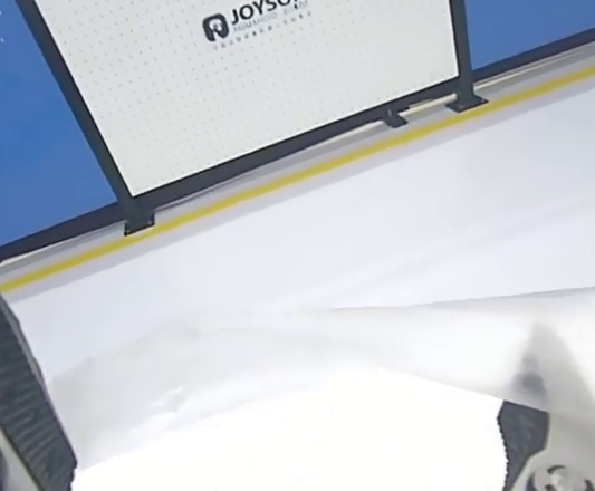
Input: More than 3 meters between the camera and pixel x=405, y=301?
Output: No
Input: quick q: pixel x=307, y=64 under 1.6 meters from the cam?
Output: No
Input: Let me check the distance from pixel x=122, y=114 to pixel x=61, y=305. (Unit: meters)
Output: About 0.8 meters
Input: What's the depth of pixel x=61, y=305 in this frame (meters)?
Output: About 1.9 meters
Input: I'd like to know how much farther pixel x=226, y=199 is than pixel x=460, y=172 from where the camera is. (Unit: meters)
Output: About 0.4 meters
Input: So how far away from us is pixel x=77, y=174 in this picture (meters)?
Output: About 2.1 meters
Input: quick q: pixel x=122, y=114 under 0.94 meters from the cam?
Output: No
